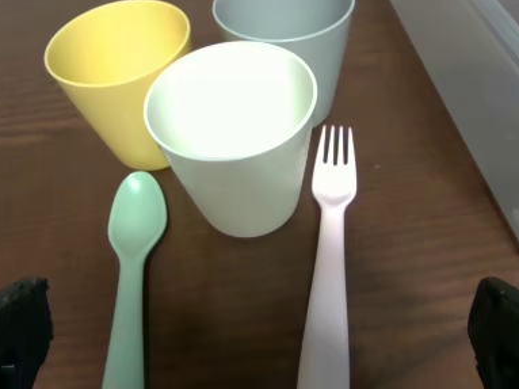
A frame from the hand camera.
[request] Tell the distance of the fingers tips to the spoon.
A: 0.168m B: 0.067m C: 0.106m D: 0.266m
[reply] A: 0.168m
